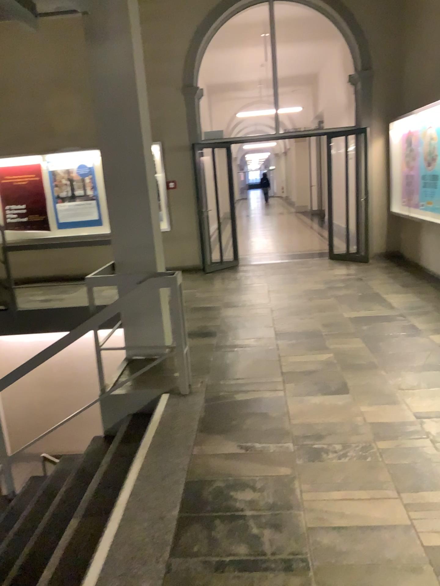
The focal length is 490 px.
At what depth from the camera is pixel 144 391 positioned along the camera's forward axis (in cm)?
376

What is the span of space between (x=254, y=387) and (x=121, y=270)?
154 centimetres

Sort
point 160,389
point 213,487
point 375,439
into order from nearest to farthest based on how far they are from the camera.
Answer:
point 213,487 < point 375,439 < point 160,389

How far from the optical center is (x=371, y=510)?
2197 mm

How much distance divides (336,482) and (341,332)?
238 cm

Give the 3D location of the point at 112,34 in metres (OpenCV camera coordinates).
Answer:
(-0.83, -1.97, 3.82)

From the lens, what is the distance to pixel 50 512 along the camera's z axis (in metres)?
2.95

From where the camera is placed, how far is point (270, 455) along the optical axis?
2.70m

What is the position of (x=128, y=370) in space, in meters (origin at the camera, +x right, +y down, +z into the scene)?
(-0.75, 0.70, 4.04)

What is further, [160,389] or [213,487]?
[160,389]

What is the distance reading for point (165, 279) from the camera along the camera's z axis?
3.67 m

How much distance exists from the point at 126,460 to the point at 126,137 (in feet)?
8.22

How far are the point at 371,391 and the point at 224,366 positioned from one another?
121cm

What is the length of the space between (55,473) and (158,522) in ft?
5.32

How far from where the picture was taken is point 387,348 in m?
4.17

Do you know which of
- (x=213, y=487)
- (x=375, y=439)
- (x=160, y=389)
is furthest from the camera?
(x=160, y=389)

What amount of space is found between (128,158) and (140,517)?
9.20 ft

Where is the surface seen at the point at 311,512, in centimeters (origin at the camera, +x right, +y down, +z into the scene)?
(42, 102, 221)

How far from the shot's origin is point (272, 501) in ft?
7.58

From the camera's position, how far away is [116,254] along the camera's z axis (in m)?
4.21

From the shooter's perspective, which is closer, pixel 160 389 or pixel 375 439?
pixel 375 439

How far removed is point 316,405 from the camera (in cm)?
325
